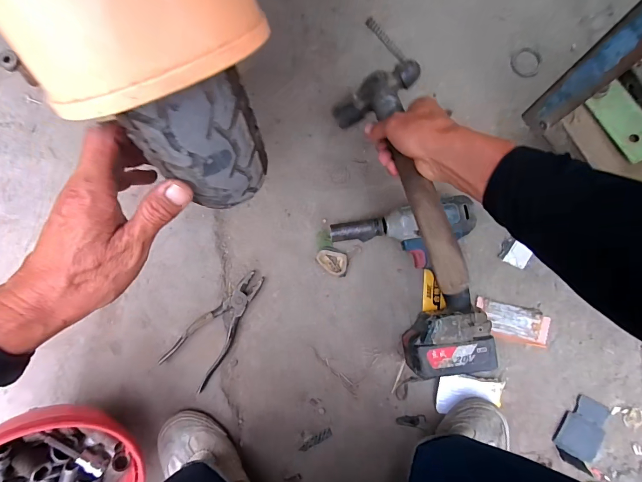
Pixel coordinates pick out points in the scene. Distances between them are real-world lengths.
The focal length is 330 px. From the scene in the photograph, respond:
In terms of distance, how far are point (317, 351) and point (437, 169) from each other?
323 millimetres

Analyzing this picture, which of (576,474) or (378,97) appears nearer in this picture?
(378,97)

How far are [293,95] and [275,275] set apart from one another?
0.974ft

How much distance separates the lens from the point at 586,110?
0.42 m

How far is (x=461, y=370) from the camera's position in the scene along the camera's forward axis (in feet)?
1.41

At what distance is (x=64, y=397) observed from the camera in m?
0.51

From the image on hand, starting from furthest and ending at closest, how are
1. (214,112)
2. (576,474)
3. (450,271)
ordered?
(576,474) > (450,271) > (214,112)

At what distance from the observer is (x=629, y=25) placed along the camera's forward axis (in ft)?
0.92

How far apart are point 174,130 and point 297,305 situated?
1.182 ft

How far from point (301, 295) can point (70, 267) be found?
336 millimetres

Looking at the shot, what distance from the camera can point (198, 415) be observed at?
0.49 m

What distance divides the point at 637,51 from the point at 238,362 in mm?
586

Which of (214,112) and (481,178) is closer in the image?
(214,112)

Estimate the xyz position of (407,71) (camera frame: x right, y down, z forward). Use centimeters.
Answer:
(11.1, -21.7, 42.6)

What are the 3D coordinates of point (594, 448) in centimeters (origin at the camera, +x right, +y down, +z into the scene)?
(40.4, 30.6, 49.2)

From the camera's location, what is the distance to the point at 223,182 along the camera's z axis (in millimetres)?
263

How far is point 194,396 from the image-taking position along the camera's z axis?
509 mm

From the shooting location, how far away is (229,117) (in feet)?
0.73

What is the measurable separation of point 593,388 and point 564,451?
4.06 inches

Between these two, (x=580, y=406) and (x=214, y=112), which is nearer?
(x=214, y=112)

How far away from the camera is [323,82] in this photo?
0.55m

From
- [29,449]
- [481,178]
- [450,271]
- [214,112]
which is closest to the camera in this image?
[214,112]

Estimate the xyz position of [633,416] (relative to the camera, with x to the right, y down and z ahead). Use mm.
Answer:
(460, 259, 491)
